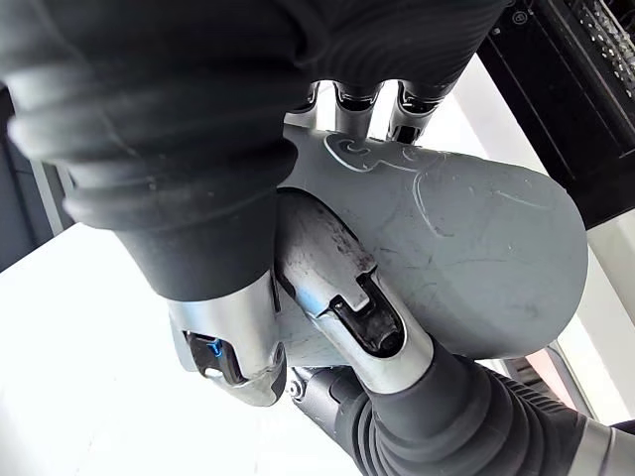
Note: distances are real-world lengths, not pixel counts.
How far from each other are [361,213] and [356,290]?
3.3 cm

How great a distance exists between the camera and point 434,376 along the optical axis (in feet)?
0.26

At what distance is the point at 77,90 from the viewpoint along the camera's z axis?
0.136ft

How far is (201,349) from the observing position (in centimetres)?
7.0

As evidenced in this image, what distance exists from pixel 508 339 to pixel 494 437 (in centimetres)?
3.2

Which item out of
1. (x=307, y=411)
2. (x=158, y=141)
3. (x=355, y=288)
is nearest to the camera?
(x=158, y=141)

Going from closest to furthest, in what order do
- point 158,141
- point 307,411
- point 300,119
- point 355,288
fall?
point 158,141 < point 355,288 < point 300,119 < point 307,411

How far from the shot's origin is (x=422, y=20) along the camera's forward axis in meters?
0.07

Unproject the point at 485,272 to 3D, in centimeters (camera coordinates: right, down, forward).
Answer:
(5.7, 0.7, 9.7)

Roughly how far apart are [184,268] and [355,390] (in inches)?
5.15

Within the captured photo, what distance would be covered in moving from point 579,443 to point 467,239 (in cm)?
7.4

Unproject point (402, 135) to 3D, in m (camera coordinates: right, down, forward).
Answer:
(0.043, -0.052, 0.138)

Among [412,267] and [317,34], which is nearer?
[317,34]

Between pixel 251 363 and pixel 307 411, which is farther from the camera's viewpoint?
pixel 307 411

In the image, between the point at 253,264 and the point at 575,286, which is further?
the point at 575,286

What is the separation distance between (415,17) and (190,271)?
73 millimetres

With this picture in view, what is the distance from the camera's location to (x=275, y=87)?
0.05 metres

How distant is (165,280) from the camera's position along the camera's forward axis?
0.06m

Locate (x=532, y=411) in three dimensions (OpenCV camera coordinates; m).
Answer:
(0.074, 0.053, 0.098)

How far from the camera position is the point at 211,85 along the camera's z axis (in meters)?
0.05

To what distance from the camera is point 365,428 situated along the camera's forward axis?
0.464 feet

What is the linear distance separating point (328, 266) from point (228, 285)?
0.89 inches

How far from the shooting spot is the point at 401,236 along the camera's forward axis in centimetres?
9.4
